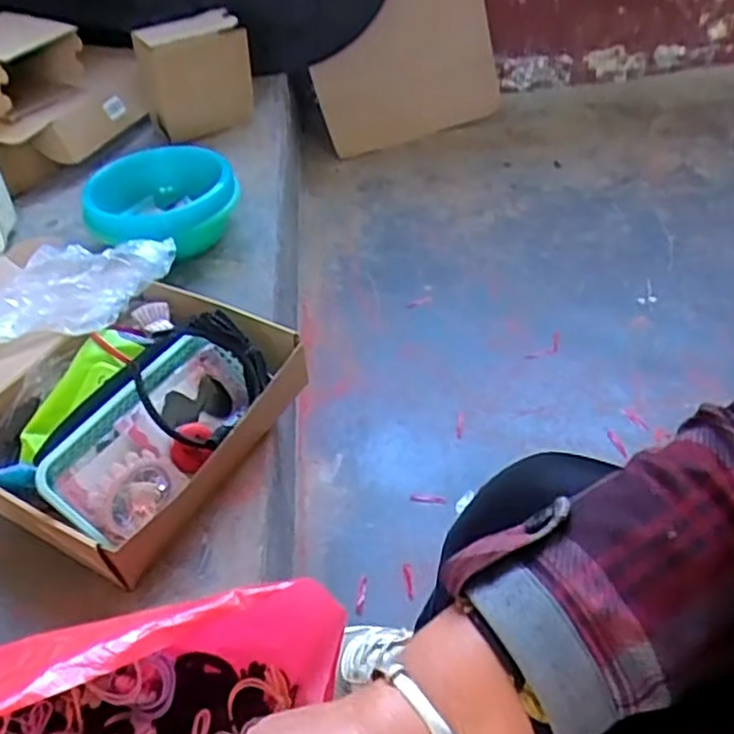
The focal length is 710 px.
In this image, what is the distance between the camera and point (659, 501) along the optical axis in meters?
0.322

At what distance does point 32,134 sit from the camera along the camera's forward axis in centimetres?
136.1

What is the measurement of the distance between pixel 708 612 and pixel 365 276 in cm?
117.1

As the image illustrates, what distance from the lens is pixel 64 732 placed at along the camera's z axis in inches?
20.05

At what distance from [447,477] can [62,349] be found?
539 millimetres

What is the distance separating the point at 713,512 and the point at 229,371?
2.074 feet

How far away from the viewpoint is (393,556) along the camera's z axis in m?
0.927

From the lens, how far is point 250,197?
136.6cm

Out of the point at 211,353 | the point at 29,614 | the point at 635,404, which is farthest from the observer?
the point at 635,404

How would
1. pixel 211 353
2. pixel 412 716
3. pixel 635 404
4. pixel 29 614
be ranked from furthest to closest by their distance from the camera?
pixel 635 404 > pixel 211 353 > pixel 29 614 > pixel 412 716

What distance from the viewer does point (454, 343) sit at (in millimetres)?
1260

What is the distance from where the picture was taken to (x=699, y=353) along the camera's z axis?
114.5 centimetres

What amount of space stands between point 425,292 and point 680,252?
1.541 ft

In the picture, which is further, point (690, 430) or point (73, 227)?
point (73, 227)

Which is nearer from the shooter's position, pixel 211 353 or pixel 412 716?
pixel 412 716

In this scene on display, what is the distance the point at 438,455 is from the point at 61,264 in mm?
587

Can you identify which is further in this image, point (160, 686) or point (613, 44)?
point (613, 44)

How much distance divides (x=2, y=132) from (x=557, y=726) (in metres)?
1.479

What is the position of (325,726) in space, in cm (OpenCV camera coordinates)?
(-1.7, 14.4, 28.5)

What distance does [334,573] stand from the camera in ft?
2.985

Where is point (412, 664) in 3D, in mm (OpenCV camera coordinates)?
(19, 126, 300)

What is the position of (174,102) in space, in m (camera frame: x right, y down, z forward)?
(-0.396, -0.545, 1.464)

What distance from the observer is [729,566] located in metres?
0.305
